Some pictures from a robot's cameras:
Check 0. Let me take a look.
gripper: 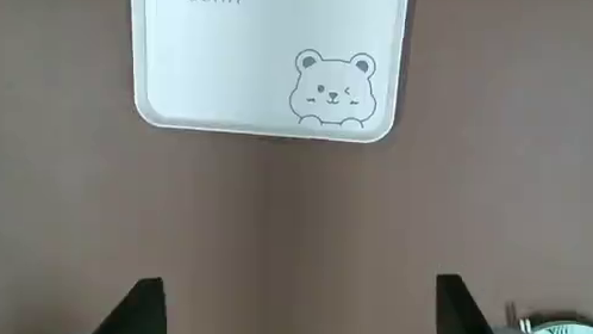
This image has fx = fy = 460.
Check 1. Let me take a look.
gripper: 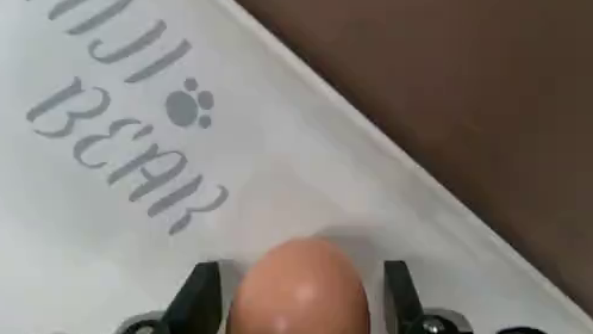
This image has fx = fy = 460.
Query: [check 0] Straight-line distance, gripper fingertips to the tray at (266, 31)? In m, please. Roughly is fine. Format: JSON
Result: {"value_m": 0.41}
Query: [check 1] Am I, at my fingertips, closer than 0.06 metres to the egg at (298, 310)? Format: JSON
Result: {"value": true}
